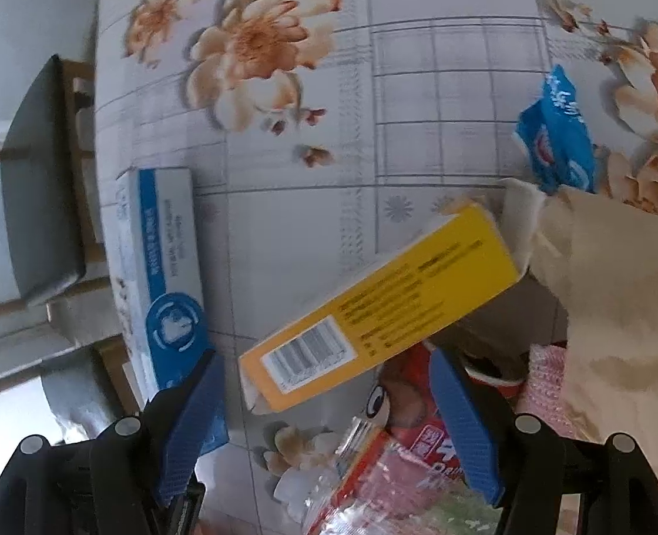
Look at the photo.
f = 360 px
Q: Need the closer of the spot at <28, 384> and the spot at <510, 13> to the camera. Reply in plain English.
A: The spot at <510, 13> sits closer.
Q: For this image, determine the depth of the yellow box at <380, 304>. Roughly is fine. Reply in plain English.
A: I'd say 5 inches.
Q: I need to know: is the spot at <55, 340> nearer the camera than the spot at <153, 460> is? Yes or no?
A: No.
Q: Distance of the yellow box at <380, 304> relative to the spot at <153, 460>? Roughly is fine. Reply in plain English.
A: Looks like 4 inches.
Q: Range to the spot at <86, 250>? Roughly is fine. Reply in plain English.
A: Its depth is about 17 inches.
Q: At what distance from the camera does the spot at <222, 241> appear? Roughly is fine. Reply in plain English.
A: Approximately 9 inches.
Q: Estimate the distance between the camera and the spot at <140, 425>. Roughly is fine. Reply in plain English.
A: Close to 3 inches.
